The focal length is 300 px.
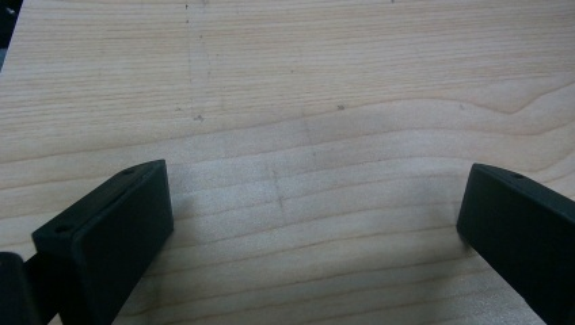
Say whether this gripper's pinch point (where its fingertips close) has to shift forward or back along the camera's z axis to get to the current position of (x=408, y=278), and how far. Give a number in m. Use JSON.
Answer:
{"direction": "back", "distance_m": 0.022}

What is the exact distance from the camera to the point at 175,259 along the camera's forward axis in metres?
0.09

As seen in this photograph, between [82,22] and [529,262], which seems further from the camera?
[82,22]

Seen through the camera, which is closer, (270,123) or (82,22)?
(270,123)

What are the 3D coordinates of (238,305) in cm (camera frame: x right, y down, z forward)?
(-1.5, 4.3, 8.9)

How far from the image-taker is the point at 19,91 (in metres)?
0.12

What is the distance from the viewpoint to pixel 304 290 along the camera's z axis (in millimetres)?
90

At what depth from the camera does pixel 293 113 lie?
0.385 feet

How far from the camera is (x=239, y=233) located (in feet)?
0.32

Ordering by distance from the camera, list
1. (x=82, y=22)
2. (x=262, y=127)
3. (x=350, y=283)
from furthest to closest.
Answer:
1. (x=82, y=22)
2. (x=262, y=127)
3. (x=350, y=283)

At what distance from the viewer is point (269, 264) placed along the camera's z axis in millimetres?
93

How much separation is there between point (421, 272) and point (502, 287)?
0.99 inches

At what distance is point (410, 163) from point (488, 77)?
5.8 centimetres

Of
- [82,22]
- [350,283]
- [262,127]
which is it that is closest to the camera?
[350,283]

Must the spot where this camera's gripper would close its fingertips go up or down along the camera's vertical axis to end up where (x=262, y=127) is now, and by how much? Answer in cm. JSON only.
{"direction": "up", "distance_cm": 2.1}

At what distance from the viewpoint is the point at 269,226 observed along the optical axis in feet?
0.32

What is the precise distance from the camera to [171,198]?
10.2 centimetres

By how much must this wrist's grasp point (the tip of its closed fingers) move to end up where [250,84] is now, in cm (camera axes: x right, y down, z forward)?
(-2.5, -4.0, 0.9)

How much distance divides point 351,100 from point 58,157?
0.11 metres

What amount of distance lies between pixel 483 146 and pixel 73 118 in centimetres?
16.0

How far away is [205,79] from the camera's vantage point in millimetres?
124

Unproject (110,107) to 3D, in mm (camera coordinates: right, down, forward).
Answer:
(-71, -22, 118)

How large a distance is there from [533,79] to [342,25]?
86 mm

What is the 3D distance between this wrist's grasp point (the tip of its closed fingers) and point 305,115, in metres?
0.03

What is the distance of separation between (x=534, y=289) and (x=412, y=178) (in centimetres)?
4.8

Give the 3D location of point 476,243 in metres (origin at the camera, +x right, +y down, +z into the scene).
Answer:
(0.052, 0.022, 0.081)

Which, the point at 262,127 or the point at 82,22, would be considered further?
the point at 82,22
